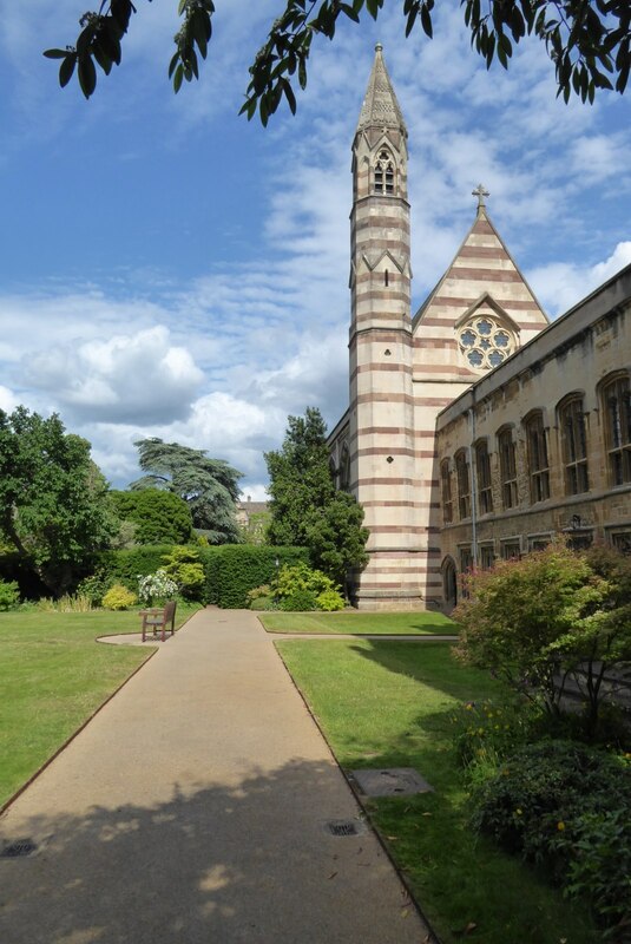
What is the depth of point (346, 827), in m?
5.71
